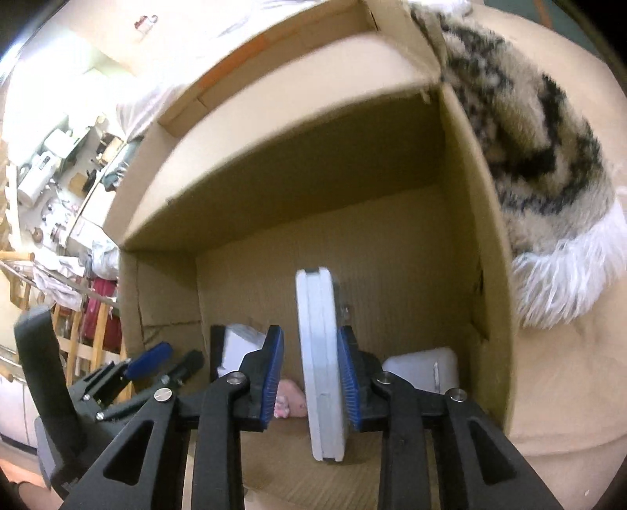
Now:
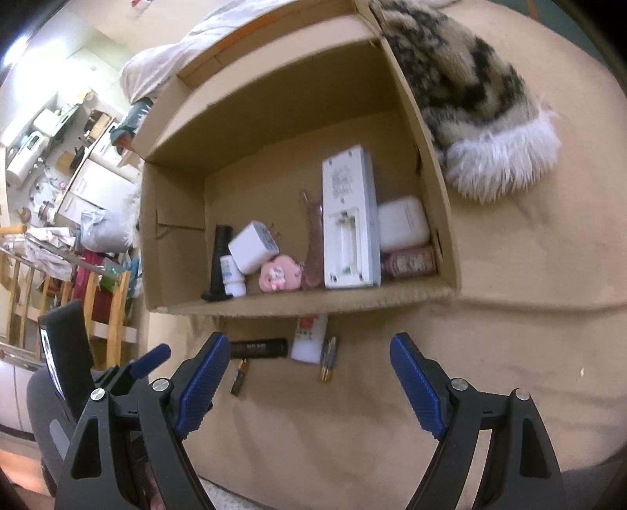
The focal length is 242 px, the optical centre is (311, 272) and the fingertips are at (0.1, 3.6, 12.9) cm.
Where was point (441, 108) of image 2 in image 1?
[498, 182]
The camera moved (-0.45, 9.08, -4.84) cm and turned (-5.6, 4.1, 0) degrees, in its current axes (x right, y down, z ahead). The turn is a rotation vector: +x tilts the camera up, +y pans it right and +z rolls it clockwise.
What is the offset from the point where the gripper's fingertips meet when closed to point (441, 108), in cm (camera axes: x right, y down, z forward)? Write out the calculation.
Same point in image 1: (498, 182)
Lens distortion: too large to triangulate
Depth ~ 18.7 cm
Right of the camera ~ 13.9 cm
Down from the camera ~ -17.5 cm
Offset = (right, down, depth) - fingertips = (13.9, -17.5, 18.7) - (0.1, 3.6, 12.9) = (13.8, -21.1, 5.8) cm
Between the fingers? no
